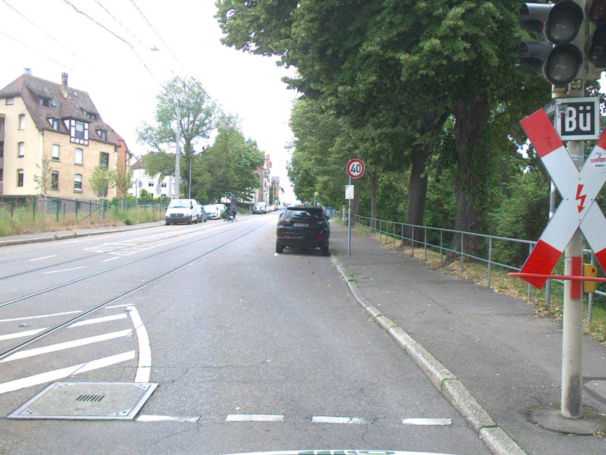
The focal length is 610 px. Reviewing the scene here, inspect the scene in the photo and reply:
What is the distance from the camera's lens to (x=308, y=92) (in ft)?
44.4

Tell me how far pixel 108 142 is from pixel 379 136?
208ft

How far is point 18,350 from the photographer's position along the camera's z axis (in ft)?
21.1

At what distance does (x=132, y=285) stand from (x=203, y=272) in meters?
2.55

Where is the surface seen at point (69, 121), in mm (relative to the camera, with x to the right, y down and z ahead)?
(-27676, -11981, 72915)

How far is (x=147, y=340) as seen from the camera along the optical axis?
691 centimetres

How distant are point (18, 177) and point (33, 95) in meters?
9.42

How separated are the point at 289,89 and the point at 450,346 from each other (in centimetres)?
851

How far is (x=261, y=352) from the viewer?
6.41 meters

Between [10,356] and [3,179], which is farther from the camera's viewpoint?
[3,179]

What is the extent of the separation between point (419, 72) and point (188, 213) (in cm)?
3704

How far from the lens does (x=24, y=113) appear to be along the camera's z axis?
70.2m

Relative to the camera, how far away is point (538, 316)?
26.7ft

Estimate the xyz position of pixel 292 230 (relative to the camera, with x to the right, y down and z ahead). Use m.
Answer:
(-0.34, 0.10, 20.08)

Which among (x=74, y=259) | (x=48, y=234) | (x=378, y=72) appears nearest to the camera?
(x=378, y=72)

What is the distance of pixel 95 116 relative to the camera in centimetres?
7938

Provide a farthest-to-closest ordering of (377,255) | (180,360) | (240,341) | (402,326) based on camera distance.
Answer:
(377,255) → (402,326) → (240,341) → (180,360)

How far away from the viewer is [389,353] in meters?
6.54

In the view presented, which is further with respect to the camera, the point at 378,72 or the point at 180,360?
the point at 378,72

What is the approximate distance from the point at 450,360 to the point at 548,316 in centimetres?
297

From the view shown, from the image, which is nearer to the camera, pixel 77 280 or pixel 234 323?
pixel 234 323

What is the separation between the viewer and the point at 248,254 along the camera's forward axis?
760 inches

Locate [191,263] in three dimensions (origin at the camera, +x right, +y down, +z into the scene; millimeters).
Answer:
(-2884, 892, 15911)
